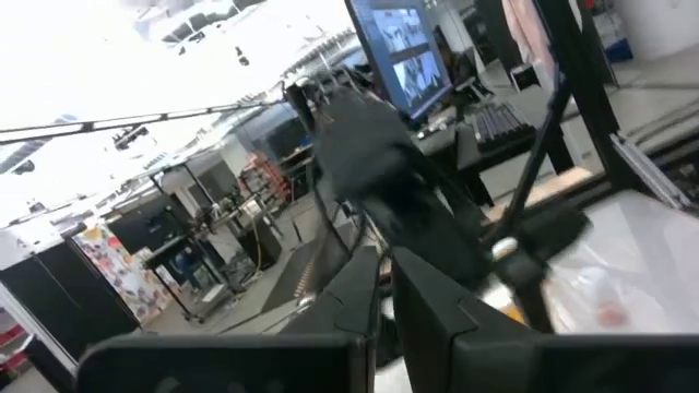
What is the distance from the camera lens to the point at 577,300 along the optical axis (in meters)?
0.471

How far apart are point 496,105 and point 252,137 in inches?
160.17

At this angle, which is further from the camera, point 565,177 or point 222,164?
point 222,164

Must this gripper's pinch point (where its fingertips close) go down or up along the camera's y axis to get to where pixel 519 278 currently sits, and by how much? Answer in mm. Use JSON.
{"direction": "down", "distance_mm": 35}

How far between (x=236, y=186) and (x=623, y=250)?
15.693 feet

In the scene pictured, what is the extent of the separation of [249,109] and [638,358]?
5.194 meters

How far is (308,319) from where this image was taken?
2.47 inches

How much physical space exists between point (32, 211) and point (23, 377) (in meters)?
1.849

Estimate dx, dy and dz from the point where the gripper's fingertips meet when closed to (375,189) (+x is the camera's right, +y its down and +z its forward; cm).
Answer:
(0.4, -2.6, 11.6)

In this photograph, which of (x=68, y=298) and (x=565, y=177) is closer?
(x=565, y=177)

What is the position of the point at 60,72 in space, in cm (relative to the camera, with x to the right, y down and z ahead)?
(-274.5, -119.7, 328.9)

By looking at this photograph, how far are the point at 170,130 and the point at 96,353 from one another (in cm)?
527.9

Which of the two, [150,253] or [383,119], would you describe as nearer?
[383,119]

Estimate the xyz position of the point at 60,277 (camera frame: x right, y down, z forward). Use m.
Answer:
(-3.149, 0.841, 3.772)

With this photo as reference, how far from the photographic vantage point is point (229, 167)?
4.841 m

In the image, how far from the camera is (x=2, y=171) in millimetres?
3770

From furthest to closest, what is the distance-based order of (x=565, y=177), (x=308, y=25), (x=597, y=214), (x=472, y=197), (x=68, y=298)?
(x=308, y=25) → (x=68, y=298) → (x=472, y=197) → (x=565, y=177) → (x=597, y=214)

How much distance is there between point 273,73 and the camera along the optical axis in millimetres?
4622

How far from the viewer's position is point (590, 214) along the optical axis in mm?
618

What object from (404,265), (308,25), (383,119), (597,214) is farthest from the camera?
(308,25)

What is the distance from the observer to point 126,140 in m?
4.522

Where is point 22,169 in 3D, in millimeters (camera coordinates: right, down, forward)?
(-3690, -337, 3911)

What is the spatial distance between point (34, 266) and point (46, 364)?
1.332 m

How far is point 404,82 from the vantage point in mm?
1044

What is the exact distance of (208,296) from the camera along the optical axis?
13.731 feet

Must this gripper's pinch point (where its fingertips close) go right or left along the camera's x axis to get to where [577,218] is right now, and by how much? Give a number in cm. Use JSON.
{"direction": "right", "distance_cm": 13.8}

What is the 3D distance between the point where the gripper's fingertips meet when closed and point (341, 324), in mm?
51
